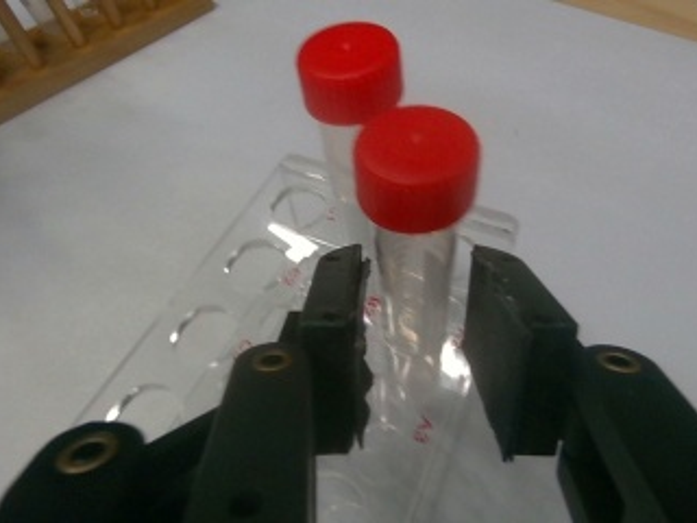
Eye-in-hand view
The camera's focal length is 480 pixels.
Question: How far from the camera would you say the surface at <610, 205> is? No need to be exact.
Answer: Approximately 22 centimeters.

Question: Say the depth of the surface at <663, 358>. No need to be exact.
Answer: Approximately 18 centimeters.

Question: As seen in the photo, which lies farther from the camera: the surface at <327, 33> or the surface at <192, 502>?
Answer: The surface at <327, 33>.

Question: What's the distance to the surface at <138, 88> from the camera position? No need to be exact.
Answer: Approximately 32 centimeters.

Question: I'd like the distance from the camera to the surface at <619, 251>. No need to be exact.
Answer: Approximately 21 centimeters.

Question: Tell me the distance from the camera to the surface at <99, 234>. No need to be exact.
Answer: Approximately 25 centimeters.

